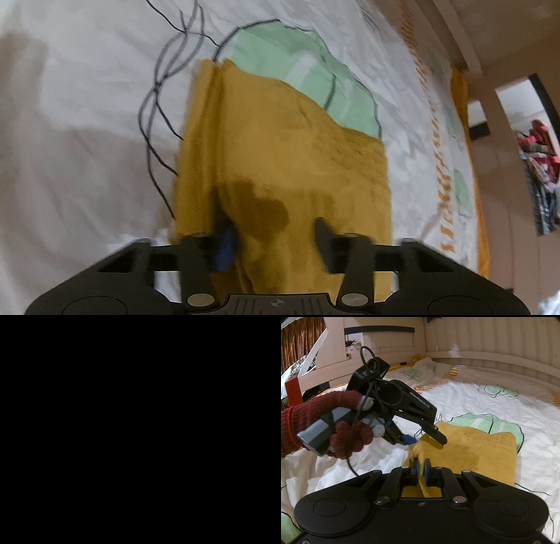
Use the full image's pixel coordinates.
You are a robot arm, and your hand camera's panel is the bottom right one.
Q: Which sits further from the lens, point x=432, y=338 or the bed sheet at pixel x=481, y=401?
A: Point x=432, y=338 lies farther out.
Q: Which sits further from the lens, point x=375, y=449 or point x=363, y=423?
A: Point x=375, y=449 lies farther out.
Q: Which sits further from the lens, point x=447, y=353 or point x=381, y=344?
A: Point x=447, y=353 lies farther out.
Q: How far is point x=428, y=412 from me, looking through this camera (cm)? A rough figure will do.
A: It's roughly 17 centimeters from the lens.
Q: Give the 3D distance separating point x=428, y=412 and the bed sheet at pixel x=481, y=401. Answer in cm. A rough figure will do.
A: Somewhere around 42 centimeters.
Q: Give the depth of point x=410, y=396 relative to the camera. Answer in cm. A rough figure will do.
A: 16 centimeters.
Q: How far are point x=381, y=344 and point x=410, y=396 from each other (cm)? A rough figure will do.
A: About 101 centimeters apart.
